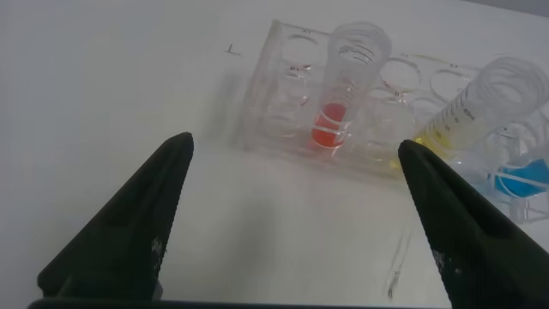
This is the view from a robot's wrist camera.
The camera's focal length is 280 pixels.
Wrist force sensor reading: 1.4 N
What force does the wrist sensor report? 1.4 N
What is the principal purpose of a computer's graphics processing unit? A graphics processing unit primarily performs the parallel calculations needed to render images.
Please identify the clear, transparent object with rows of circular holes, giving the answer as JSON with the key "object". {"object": "tube rack"}
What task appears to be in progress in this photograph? Handling tubes in a rack
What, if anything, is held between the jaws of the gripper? The gripper is not holding anything between its jaws.
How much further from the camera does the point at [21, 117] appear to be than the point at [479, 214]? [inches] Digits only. 6.5
